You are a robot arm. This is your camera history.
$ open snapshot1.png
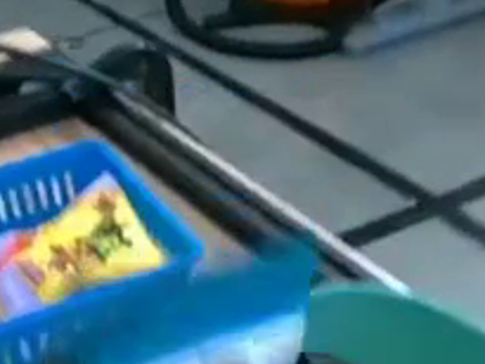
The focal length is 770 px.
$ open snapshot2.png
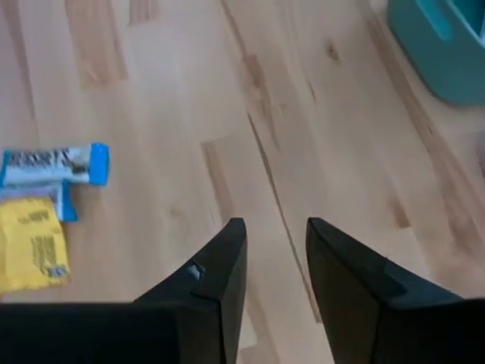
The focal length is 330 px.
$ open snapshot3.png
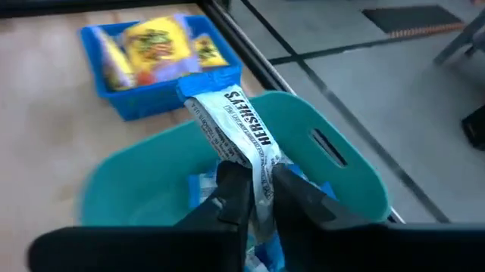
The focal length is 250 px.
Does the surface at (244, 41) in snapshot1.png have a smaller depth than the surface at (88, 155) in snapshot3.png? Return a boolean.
False
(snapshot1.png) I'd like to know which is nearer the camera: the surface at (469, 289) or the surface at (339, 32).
The surface at (469, 289).
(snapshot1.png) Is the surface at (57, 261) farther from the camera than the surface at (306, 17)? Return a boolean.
False
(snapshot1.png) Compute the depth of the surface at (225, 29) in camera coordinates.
~2.82 metres.
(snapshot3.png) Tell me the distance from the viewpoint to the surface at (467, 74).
~2.29 metres.
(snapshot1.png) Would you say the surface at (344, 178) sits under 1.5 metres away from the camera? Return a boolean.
False
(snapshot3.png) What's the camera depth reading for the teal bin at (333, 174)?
~0.24 metres.
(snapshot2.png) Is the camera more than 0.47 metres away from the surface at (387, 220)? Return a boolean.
False
